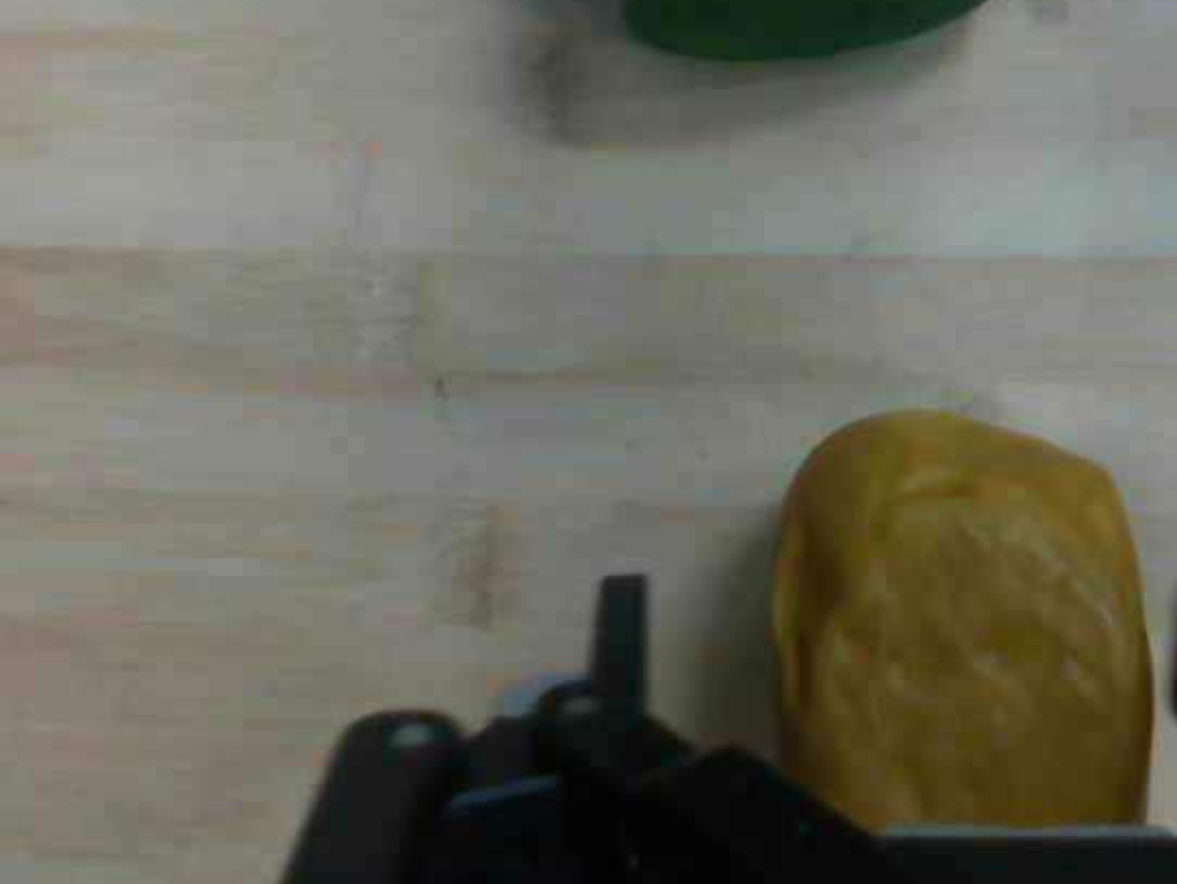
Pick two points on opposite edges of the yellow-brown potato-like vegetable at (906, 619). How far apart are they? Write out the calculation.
Actual size ≈ 5.2 cm
Edges: (771, 621), (1143, 616)
Size in pixels = √((1143 − 771)² + (621 − 616)²) = 372 px
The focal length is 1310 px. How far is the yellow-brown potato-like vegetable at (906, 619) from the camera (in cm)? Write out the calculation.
Distance from the camera = focal length × actual size ÷ size in pixels = 1310 × 5.2 ÷ 372 = 18.3 cm
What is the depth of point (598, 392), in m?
0.244
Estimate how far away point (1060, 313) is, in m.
0.244
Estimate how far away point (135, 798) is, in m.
0.233
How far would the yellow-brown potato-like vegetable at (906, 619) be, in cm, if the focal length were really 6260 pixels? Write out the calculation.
Distance from the camera = focal length × actual size ÷ size in pixels = 6260 × 5.2 ÷ 372 = 87.5 cm
